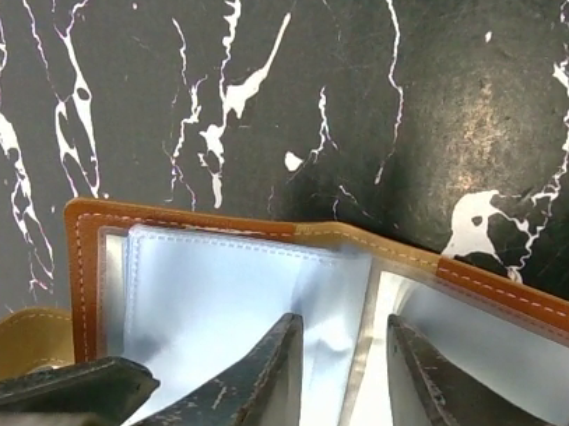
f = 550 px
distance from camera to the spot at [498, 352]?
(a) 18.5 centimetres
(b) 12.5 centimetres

b

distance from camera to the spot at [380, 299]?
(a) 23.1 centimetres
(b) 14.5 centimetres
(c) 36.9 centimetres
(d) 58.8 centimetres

b

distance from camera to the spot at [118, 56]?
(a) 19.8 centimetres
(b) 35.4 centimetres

a

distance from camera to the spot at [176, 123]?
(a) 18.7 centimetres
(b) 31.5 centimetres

a

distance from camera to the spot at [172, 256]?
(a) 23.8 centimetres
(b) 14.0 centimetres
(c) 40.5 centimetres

b

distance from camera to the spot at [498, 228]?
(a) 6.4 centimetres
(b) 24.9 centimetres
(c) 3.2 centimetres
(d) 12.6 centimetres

d

